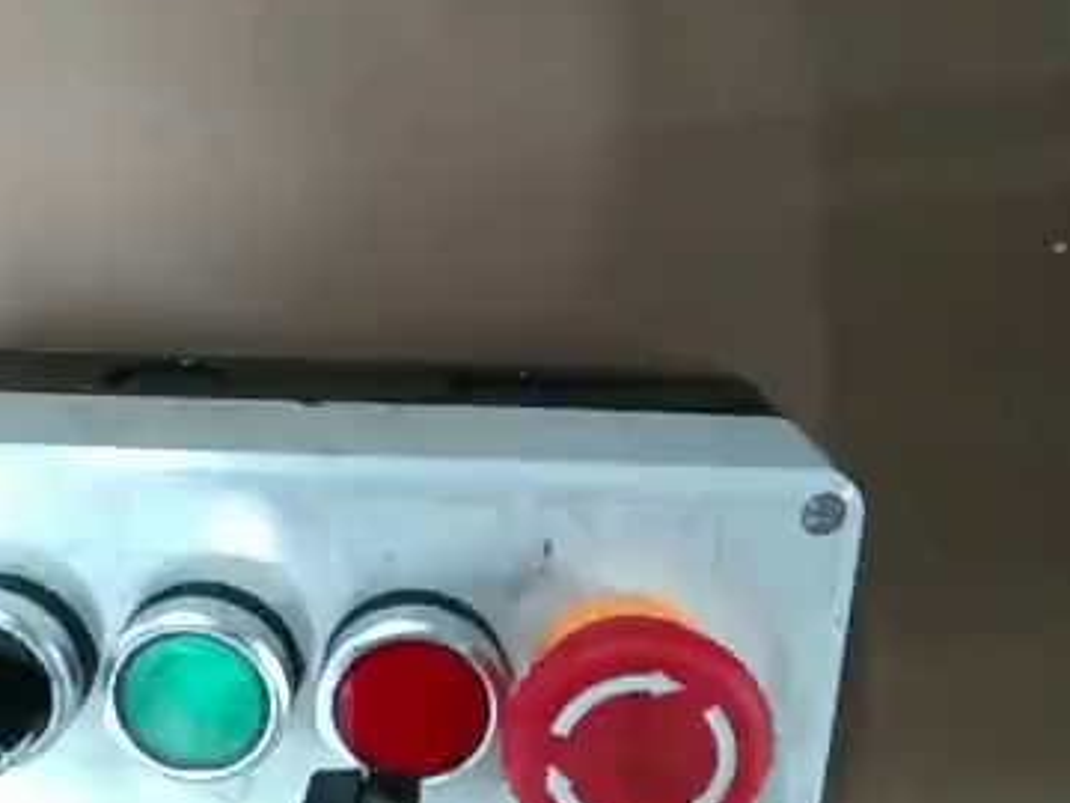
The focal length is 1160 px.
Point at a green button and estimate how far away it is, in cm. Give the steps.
Location: (191, 697)
Endpoints: (117, 701), (268, 701)
Size in pixels = 268 - 117 = 151 px
True size: about 2.3 cm
Distance = focal length * true size / size in pixels = 1160 * 2.3 / 151 = 17.7 cm
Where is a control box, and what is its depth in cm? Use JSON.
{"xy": [111, 593], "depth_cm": 18.2}
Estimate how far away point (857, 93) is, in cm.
22.1
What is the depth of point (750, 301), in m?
0.233
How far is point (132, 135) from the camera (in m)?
0.226
